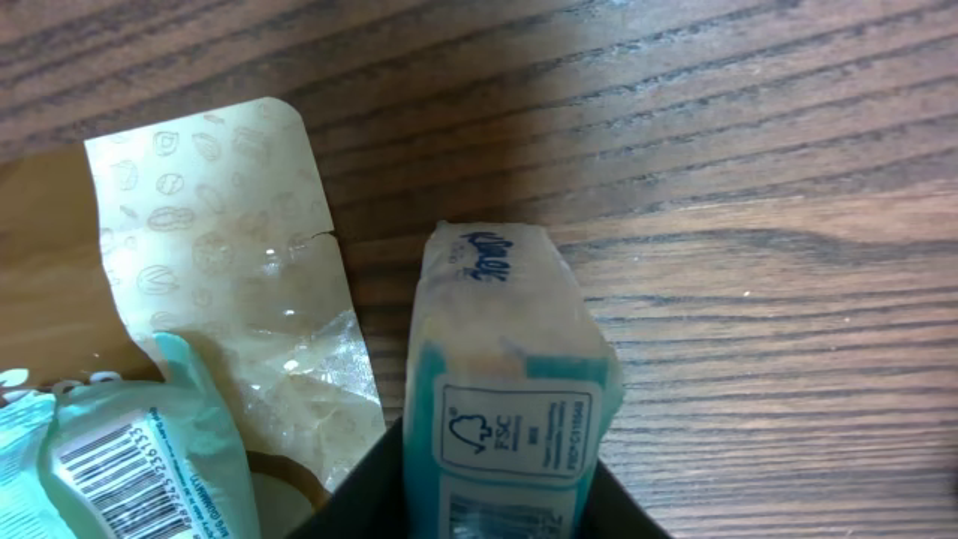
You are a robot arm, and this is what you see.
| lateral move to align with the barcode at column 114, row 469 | left: 67 millimetres |
